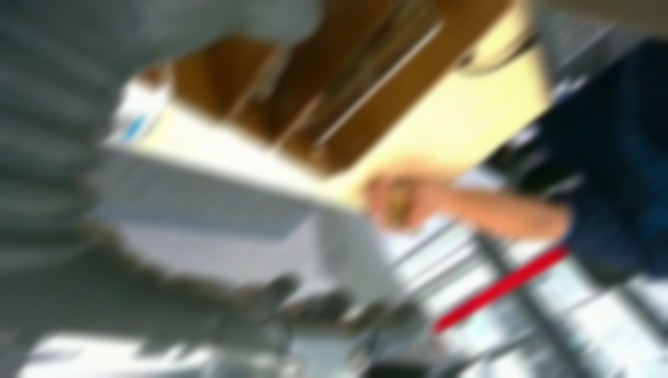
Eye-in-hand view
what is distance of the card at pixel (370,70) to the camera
11.1 centimetres.
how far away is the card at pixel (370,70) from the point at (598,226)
53.6 centimetres.
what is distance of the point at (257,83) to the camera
13.7 centimetres.
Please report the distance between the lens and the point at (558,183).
85.4 centimetres.
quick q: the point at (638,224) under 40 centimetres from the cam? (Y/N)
N.
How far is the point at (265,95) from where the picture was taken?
15.9 centimetres.
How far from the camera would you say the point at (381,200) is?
43.4 centimetres.
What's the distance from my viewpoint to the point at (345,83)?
12.6 centimetres.
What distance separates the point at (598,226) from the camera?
48.8 centimetres.
